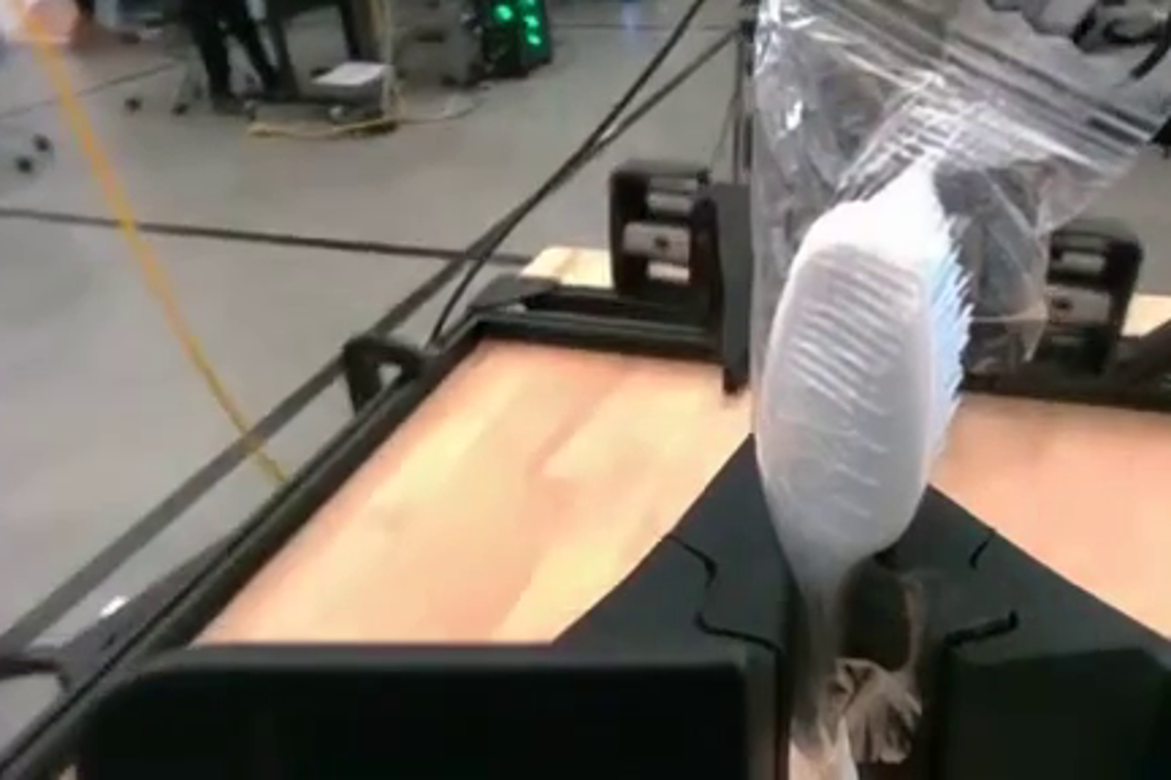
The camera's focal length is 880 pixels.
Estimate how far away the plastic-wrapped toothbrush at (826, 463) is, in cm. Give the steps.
True span ≈ 1.5 cm
Opposite edges: (759, 451), (926, 482)
Apparent span = √((926 − 759)² + (482 − 451)²) = 170 px
Distance from the camera = focal length × true span ÷ apparent span = 880 × 1.5 ÷ 170 = 7.8 cm
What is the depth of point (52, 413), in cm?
219.6
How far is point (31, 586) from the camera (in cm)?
167.5
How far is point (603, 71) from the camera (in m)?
4.906
